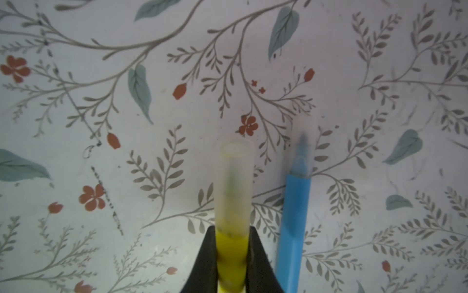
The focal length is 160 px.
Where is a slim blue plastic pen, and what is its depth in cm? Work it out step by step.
Location: (298, 180)
Endpoints: (283, 211), (306, 214)
Size in pixels = √((306 − 283)² + (214 − 211)²) = 23 px
Real size ≈ 1.4 cm
Distance from the camera = focal length × real size / size in pixels = 160 × 1.4 / 23 = 9.7 cm
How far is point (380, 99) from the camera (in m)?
0.114
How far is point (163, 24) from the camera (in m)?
0.098
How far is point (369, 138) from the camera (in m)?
0.116
